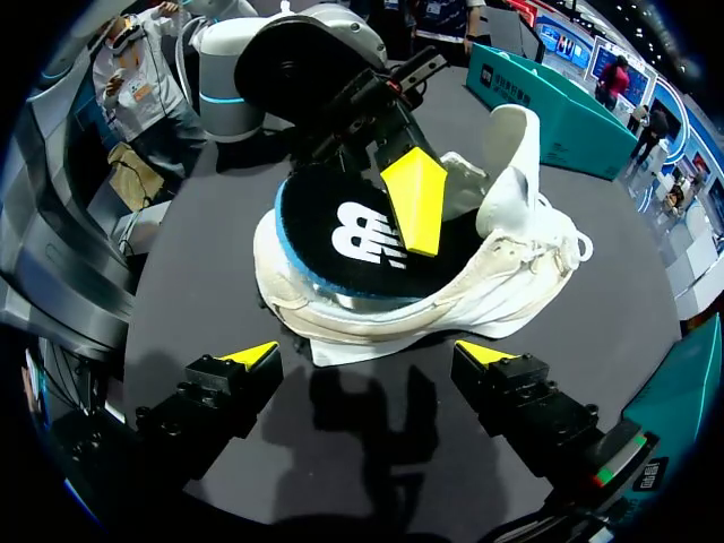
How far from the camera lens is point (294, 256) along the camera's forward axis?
0.241ft

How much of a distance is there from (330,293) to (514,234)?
9.0 cm

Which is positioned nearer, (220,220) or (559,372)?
(559,372)

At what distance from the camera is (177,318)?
0.20 metres

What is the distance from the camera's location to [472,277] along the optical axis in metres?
0.10

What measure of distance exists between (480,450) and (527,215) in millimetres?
184

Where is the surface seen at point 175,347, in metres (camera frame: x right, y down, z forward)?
(-0.200, 0.091, 0.179)

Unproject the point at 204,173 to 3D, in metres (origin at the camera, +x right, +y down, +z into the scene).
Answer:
(-0.272, -0.146, 0.314)

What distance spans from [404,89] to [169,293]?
30.6 centimetres

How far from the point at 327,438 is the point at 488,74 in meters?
0.68

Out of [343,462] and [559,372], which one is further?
[559,372]

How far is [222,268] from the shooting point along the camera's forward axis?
225 millimetres

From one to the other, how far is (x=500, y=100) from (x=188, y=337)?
65.0 cm

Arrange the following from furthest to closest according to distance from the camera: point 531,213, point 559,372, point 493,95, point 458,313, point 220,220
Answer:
point 493,95 → point 220,220 → point 559,372 → point 458,313 → point 531,213

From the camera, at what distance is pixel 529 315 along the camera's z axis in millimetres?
159

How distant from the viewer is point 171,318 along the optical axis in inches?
7.68

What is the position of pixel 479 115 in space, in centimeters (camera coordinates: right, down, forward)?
(23.0, -29.7, 38.8)

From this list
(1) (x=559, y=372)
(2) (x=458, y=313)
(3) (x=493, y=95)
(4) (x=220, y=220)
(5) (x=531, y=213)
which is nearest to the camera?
(5) (x=531, y=213)

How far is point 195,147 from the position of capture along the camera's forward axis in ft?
2.88

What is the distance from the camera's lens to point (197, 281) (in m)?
0.22

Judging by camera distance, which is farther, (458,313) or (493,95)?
(493,95)

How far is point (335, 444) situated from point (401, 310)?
5.13 inches

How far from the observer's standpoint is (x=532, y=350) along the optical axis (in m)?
0.17
